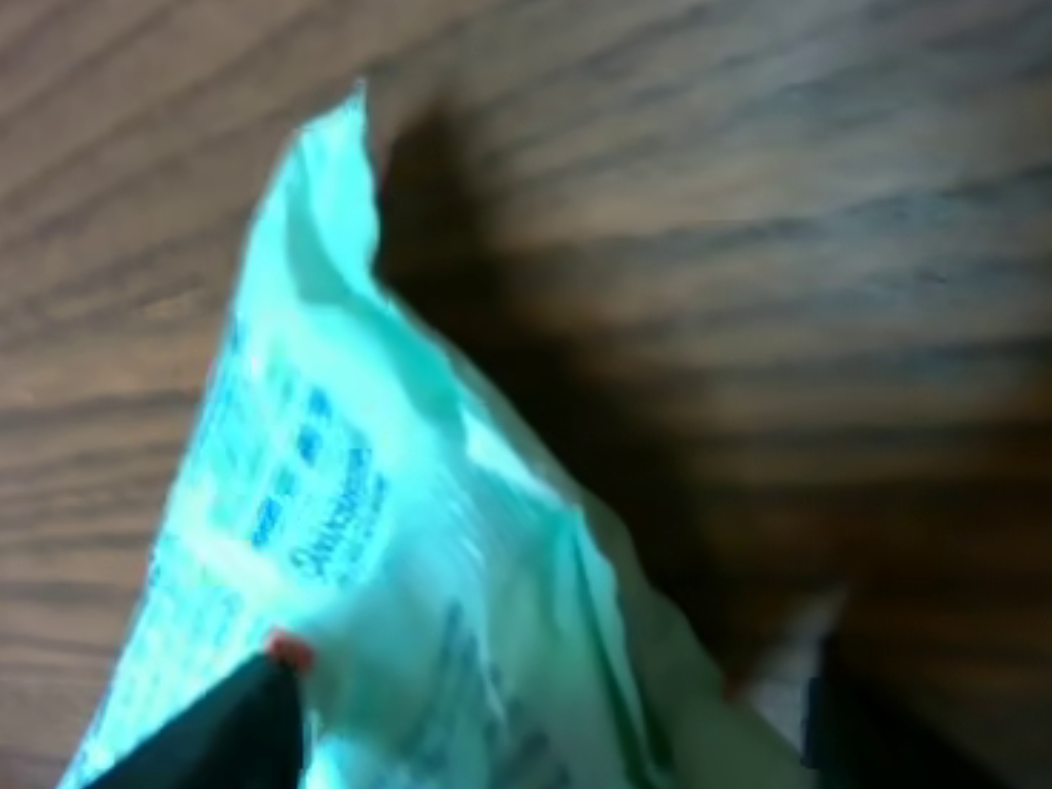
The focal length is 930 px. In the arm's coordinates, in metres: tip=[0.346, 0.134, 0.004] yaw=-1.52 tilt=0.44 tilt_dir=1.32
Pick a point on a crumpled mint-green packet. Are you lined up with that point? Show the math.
Crumpled mint-green packet: at (373, 541)
Where the gripper would land: (561, 705)
Offset right in the image: about -0.017 m
Offset up in the image: about 0.019 m
Image right, in the arm's axes = (cos(yaw), sin(yaw)) = (cos(-1.52), sin(-1.52)) = (0.051, -0.999)
Image up, in the arm's axes = (-sin(yaw), cos(yaw)) = (0.999, 0.051)
Move = offset right * image right + offset up * image up = -0.017 * (0.051, -0.999) + 0.019 * (0.999, 0.051) = (0.018, 0.018) m
Target = tip + move = (0.346, 0.134) + (0.018, 0.018) = (0.364, 0.152) m
Length of the move = sqrt(0.018^2 + 0.018^2) = 0.025 m
Lined up (within 0.02 m)? 0.025 >= 0.02, so no
